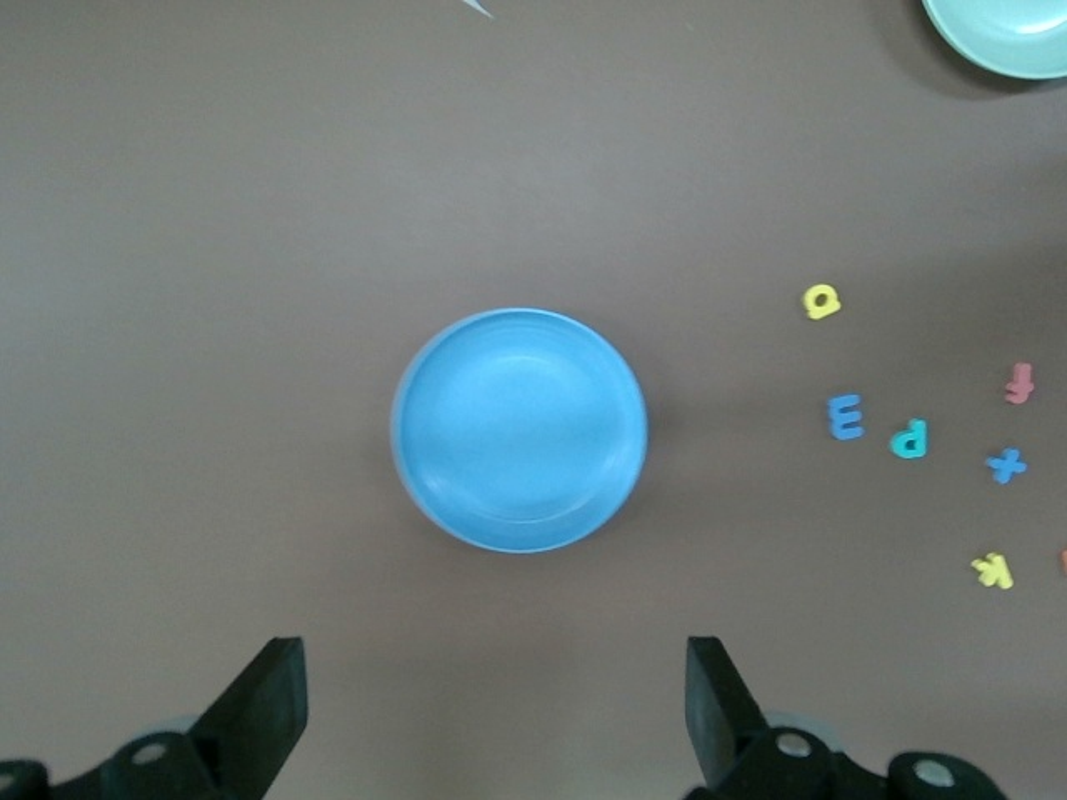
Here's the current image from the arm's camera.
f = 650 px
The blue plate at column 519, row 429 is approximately 20.0 centimetres in width.
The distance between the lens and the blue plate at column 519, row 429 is 52.3 centimetres.
